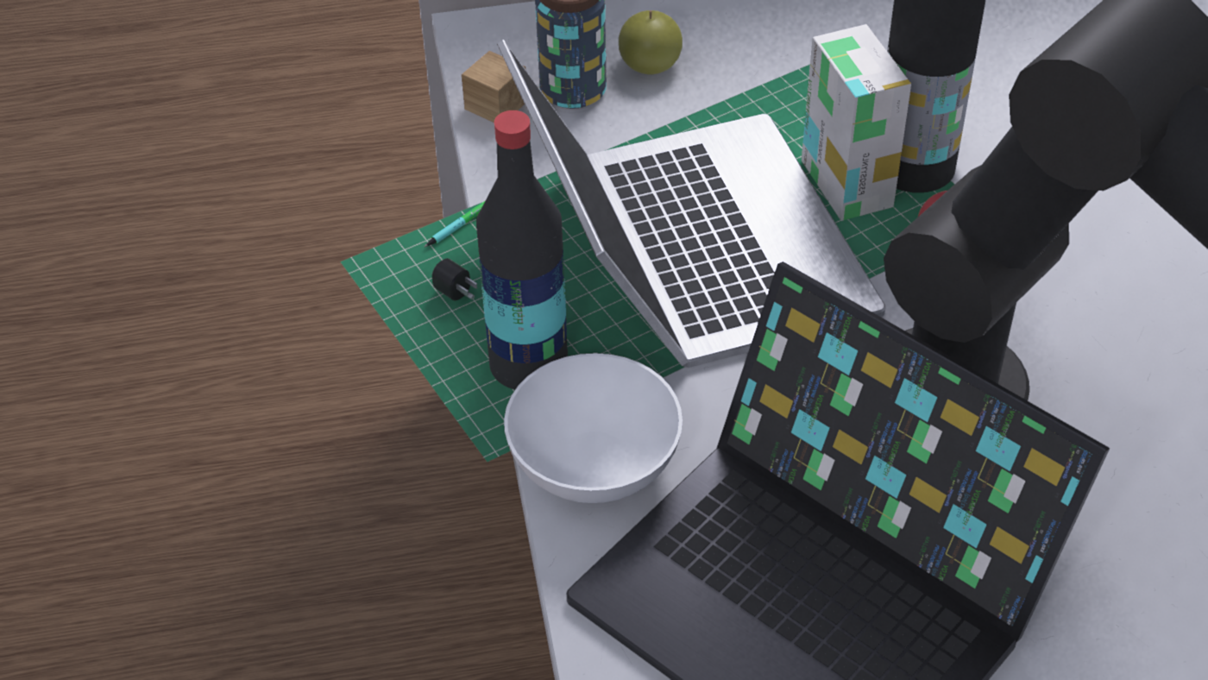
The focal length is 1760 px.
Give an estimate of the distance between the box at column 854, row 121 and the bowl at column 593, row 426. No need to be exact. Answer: Estimated: 0.4 meters.
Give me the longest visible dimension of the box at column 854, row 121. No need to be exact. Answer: 0.2 meters.
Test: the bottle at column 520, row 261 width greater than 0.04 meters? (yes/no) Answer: yes
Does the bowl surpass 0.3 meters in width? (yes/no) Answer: no
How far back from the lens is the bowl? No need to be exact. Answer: Roughly 1.6 meters.
